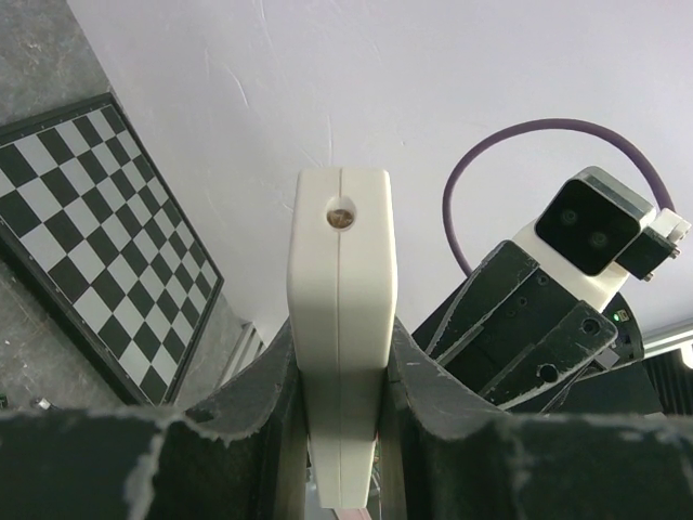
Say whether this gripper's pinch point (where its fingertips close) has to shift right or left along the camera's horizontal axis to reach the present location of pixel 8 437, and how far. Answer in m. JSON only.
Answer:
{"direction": "left", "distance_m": 0.023}

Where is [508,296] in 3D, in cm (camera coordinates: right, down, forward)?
(7.8, 1.7, 22.4)

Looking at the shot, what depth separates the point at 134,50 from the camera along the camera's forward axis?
2.277 feet

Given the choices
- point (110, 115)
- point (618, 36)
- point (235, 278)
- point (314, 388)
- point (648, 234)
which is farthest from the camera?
point (235, 278)

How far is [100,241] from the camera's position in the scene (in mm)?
497

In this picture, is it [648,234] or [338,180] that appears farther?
[648,234]

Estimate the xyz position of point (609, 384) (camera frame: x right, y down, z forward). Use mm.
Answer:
(518, 245, 912)

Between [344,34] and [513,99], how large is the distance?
0.272 meters

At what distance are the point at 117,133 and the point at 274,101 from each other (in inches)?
9.16

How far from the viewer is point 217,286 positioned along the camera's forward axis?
28.74 inches

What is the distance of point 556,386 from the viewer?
21.0 cm

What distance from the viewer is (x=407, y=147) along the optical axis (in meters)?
0.740

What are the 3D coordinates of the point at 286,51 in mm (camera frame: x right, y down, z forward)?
(-89, -310, 696)

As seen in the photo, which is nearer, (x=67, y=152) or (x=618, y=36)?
(x=67, y=152)

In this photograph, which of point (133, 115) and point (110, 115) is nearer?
point (110, 115)

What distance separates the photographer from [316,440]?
0.123 m

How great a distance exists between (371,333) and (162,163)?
2.430 feet

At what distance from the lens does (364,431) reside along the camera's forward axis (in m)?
0.121

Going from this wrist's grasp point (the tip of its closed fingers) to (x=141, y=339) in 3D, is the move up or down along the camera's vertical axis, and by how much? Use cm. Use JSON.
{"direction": "down", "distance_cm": 6.7}

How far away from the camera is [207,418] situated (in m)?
0.069

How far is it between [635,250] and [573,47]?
577 millimetres

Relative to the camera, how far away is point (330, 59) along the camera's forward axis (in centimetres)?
69.8

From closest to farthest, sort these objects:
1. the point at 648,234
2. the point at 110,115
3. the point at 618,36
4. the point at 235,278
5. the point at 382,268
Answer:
the point at 382,268
the point at 648,234
the point at 110,115
the point at 618,36
the point at 235,278

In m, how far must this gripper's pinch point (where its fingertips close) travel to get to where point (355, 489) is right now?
0.056

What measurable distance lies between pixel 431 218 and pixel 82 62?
0.555m

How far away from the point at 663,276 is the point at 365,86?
605 millimetres

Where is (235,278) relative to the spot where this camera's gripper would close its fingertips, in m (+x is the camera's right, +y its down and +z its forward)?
(-0.193, 0.014, 0.669)
